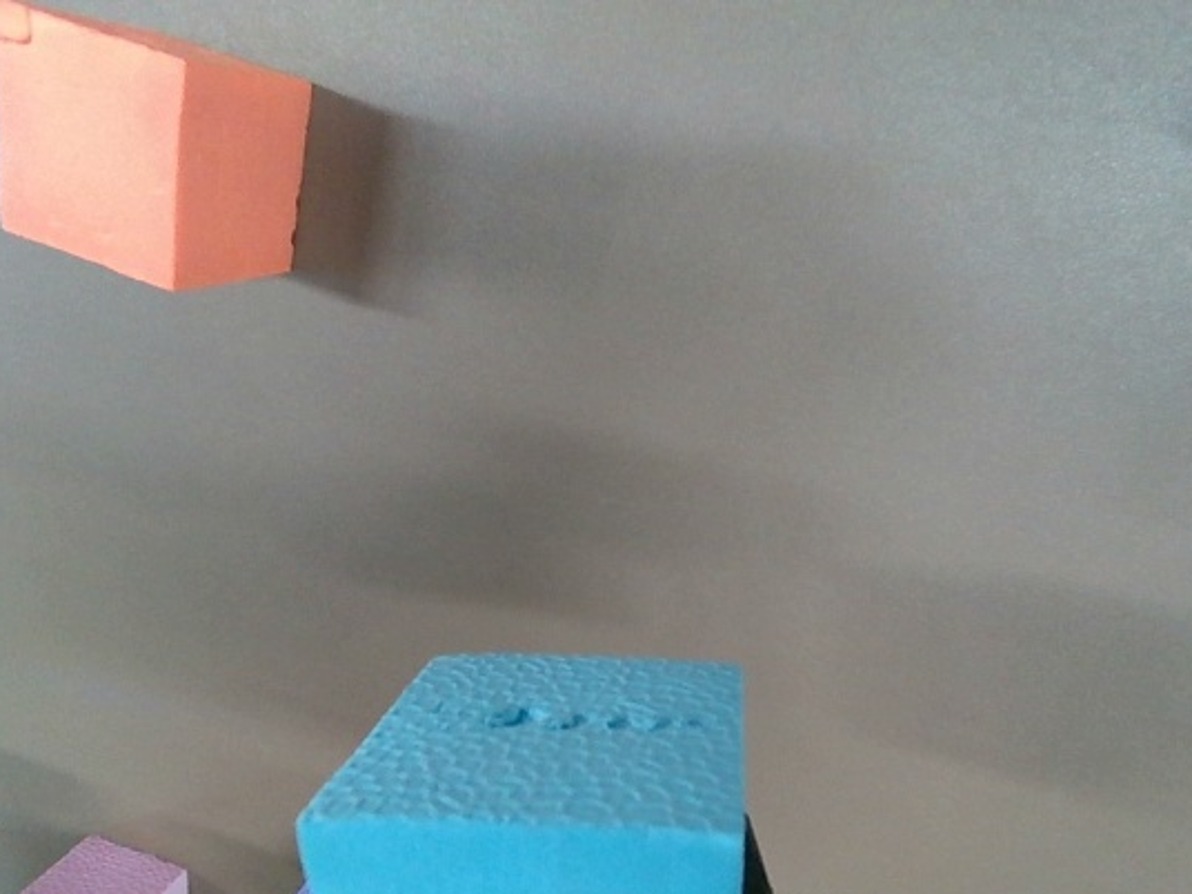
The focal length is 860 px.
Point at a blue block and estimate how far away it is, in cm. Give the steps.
Position in the image: (523, 850)
Endpoints: (303, 860), (741, 860)
Apparent size = 741 - 303 = 438 px
Actual size ≈ 5.6 cm
Distance = focal length · actual size / apparent size = 860 · 5.6 / 438 = 11.0 cm
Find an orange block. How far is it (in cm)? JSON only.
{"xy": [150, 145], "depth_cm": 23.1}
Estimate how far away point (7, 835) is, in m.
0.480
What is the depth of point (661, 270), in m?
0.268
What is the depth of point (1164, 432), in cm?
24.9
